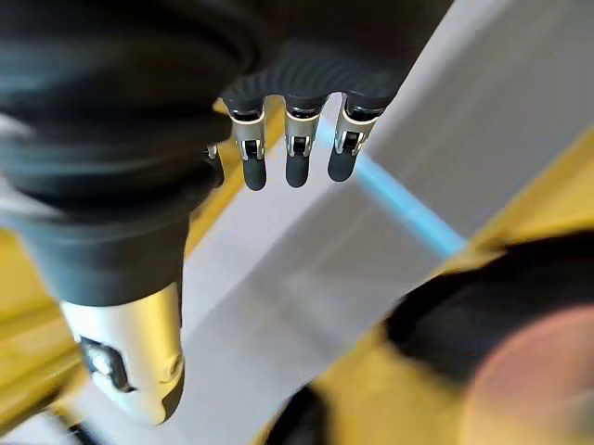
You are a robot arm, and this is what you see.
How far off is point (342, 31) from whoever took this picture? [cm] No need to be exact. 7cm
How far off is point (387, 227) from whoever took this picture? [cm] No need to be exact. 71cm
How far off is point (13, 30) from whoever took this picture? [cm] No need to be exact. 4cm
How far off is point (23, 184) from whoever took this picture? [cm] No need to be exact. 5cm
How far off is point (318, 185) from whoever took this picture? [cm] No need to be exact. 74cm
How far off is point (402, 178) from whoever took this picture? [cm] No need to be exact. 69cm
